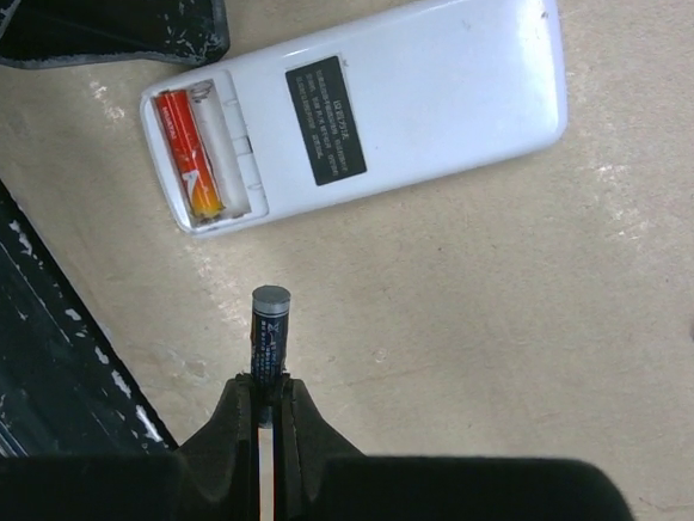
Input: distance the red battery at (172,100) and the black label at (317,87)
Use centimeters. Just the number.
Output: 4.7
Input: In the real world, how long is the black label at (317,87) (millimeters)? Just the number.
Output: 36
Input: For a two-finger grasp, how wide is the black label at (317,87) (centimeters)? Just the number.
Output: 1.6
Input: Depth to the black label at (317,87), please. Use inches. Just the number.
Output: 6.4
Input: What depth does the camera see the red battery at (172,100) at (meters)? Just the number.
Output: 0.170
